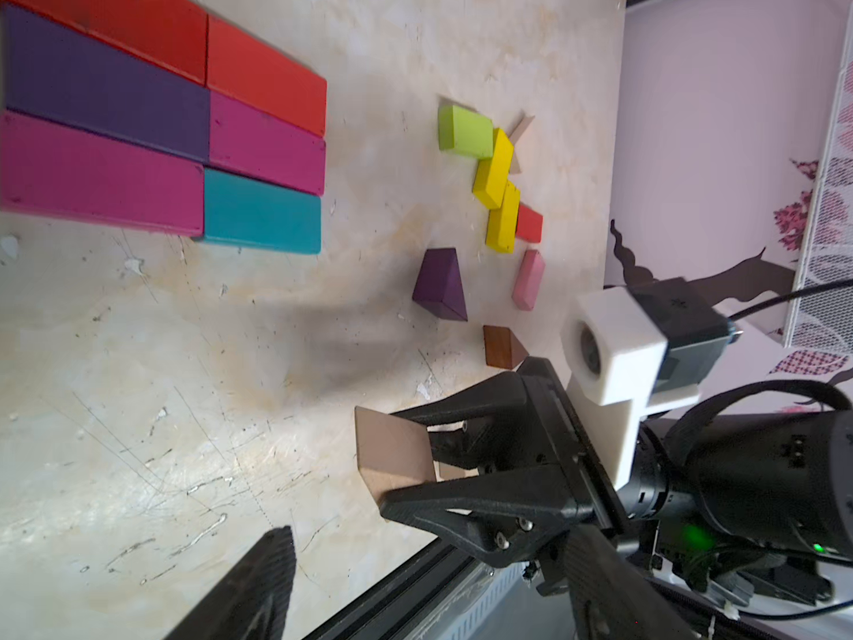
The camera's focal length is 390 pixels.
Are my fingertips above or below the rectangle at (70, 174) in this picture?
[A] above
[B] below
B

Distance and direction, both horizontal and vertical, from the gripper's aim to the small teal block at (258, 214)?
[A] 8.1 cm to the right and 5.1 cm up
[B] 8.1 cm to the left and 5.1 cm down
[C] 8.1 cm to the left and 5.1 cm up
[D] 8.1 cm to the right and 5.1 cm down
C

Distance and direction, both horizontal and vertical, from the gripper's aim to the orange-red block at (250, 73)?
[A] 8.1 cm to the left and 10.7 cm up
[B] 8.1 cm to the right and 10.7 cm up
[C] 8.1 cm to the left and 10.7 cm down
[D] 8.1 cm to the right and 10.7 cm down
A

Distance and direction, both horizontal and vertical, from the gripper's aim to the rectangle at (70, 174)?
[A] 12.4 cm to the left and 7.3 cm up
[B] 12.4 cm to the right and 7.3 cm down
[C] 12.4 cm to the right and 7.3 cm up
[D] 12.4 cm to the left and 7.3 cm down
A

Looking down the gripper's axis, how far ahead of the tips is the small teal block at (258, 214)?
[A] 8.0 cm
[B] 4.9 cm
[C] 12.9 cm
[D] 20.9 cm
C

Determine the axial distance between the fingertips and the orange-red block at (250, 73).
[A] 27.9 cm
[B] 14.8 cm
B

